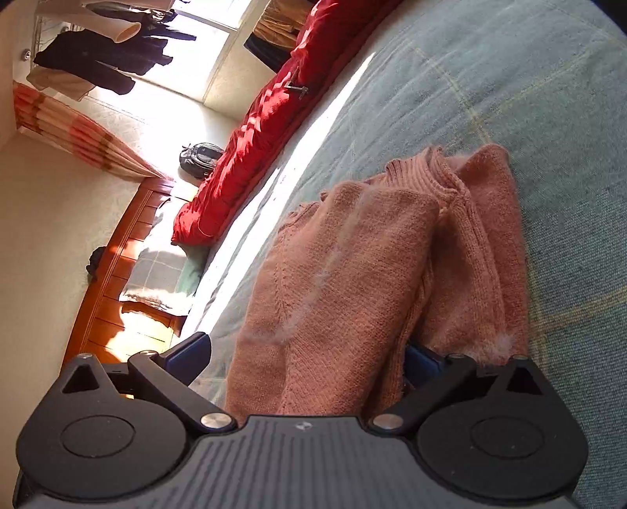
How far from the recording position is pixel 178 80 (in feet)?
7.001

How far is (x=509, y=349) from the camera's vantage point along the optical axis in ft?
0.313

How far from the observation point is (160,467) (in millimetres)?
41

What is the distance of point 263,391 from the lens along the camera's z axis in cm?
19.5

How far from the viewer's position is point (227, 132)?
2368mm

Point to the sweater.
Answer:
(352, 282)

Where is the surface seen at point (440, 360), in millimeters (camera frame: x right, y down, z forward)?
(47, 31, 90)

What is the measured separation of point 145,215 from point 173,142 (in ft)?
2.611

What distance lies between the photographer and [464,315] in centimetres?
11.6

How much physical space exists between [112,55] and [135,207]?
112.4 centimetres

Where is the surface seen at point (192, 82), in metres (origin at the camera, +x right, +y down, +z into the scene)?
(-1.014, -1.723, 2.152)

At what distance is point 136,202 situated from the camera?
156.2cm

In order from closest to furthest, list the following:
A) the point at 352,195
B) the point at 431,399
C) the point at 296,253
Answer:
the point at 431,399, the point at 352,195, the point at 296,253

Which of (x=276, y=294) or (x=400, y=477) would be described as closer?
(x=400, y=477)

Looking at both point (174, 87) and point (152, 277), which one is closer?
point (152, 277)

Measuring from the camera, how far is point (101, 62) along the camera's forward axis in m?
1.123

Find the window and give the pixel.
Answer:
(187, 64)

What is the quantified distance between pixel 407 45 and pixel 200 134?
2.282m

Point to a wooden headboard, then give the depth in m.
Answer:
(114, 282), 1.293 m

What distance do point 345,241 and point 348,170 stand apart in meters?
0.198
